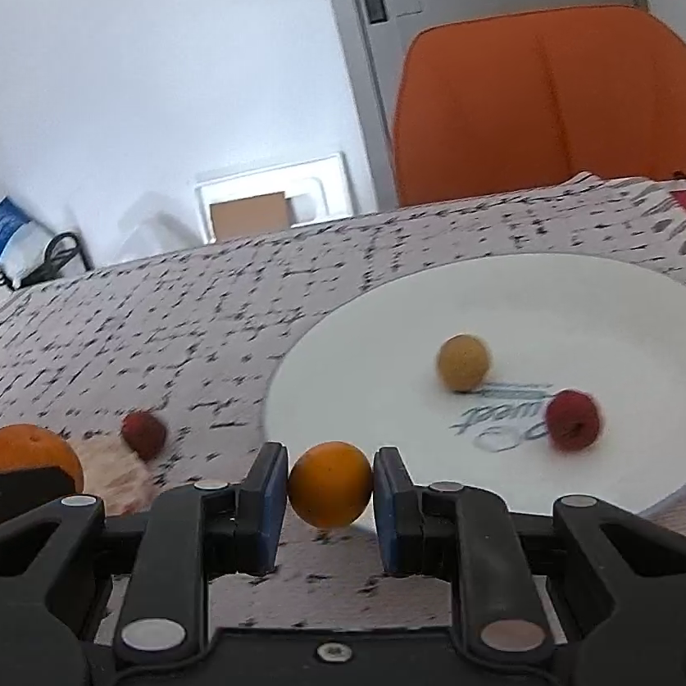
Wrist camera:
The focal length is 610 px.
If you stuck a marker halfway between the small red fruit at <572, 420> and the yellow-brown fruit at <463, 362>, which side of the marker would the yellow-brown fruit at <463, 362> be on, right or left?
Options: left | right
left
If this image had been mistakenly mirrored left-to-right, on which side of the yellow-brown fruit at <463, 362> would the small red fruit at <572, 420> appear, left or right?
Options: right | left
left
